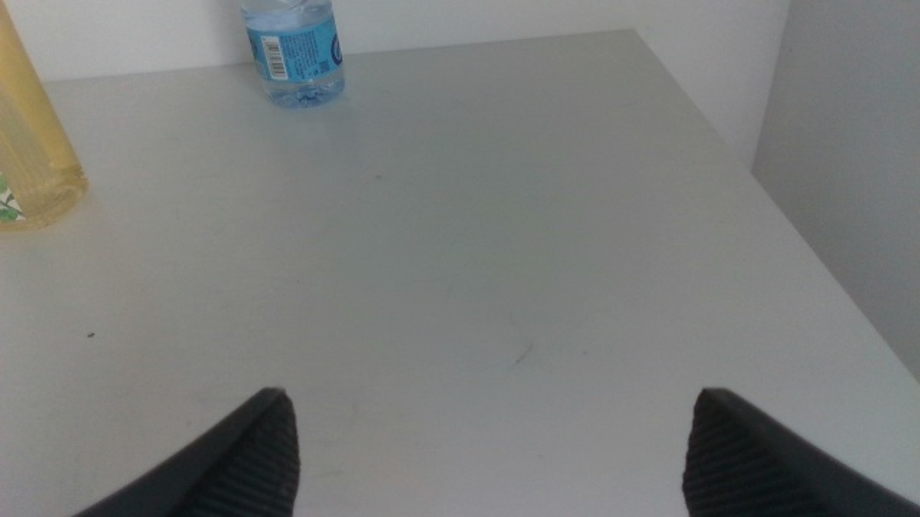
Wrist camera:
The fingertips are 0.121 m off the tabletop.
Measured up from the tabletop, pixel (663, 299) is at 0.000 m.
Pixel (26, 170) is 0.030 m above the tabletop.
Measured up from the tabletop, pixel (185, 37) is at 0.028 m.
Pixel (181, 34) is 0.031 m above the tabletop.
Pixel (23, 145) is 0.046 m above the tabletop.
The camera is 0.220 m above the tabletop.
